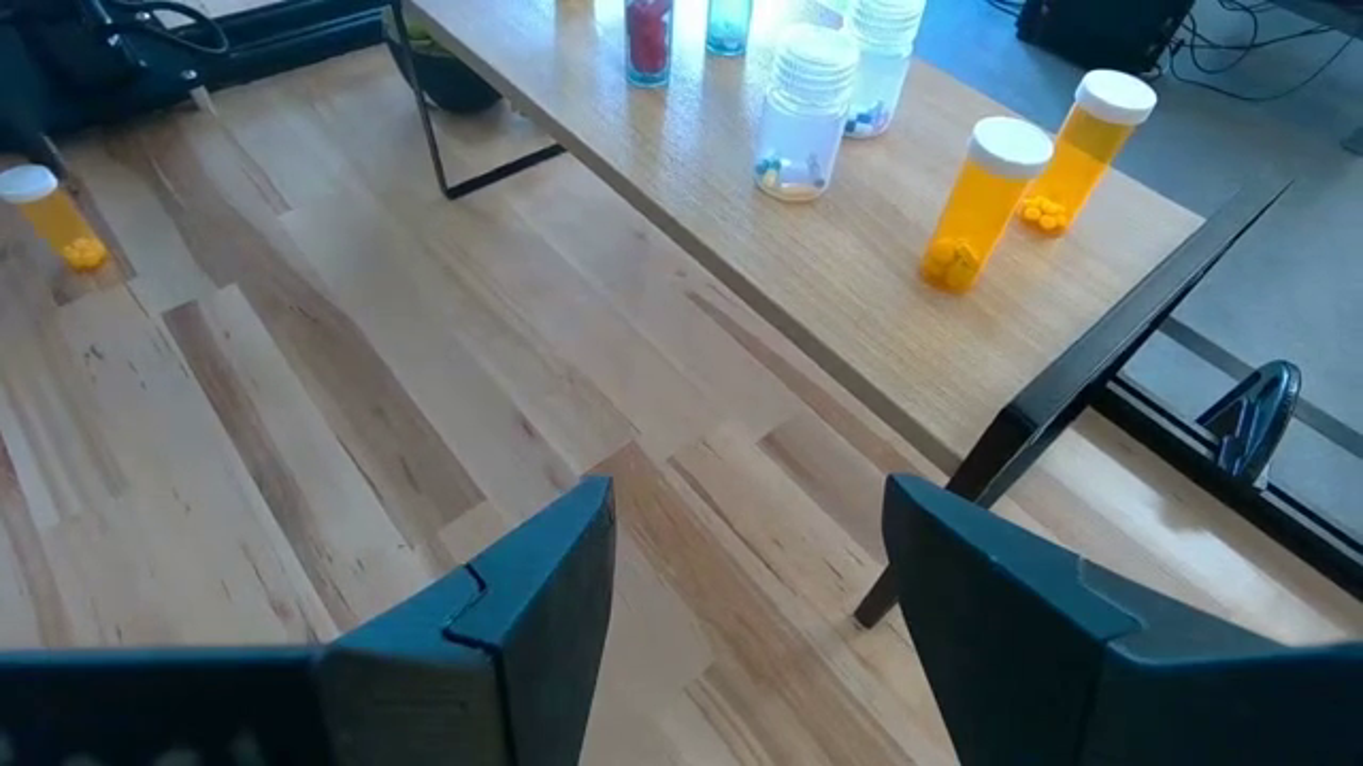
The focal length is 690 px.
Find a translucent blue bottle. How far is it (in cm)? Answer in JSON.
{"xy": [731, 39], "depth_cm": 35.4}
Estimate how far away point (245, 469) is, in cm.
35.6
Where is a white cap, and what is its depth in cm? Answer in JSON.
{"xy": [1114, 96], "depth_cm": 24.8}
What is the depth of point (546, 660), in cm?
7.0
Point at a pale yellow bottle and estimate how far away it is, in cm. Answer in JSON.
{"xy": [30, 190], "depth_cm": 38.3}
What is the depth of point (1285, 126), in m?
2.21
